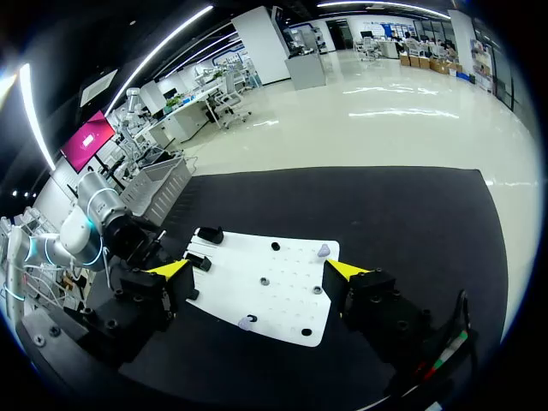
What distance is the surface at (359, 97) from the camera at?
(a) 2.23 m
(b) 1.25 m
(c) 3.96 m
(d) 0.70 m
a
Between the surface at (340, 98) and the surface at (313, 77), what's closest to the camera?
(a) the surface at (313, 77)
(b) the surface at (340, 98)
b
Of the surface at (262, 64) and the surface at (310, 120), which sits deeper in the scene?
(a) the surface at (310, 120)
(b) the surface at (262, 64)
b
From this vantage point, how far off is the surface at (233, 290)?
(a) 0.37 m
(b) 0.72 m
(c) 0.26 m
(d) 0.52 m
c
How far back from the lens is the surface at (152, 215)?
(a) 0.22 m
(b) 0.44 m
b
